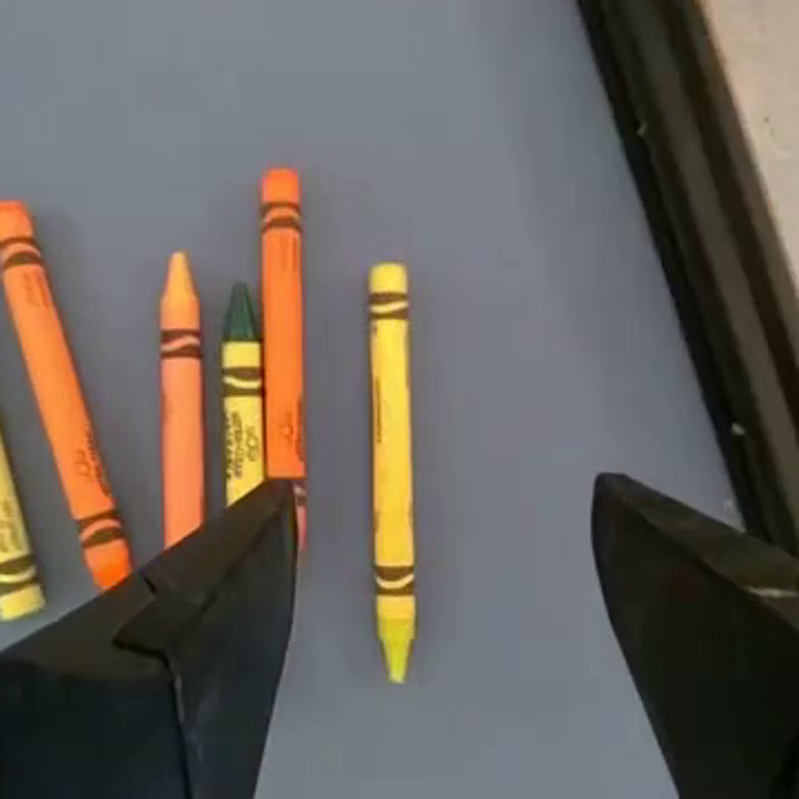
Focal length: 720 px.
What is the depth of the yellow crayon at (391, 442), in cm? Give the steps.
Real span: about 9.3 cm
Edges: (387, 265), (397, 682)
Apparent span = sqrt((397 - 387)^2 + (682 - 265)^2) = 417 px
Distance from the camera = focal length * real span / apparent span = 720 * 9.3 / 417 = 16.1 cm
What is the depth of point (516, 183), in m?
0.176
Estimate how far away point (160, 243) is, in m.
0.163
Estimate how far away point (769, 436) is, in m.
0.165
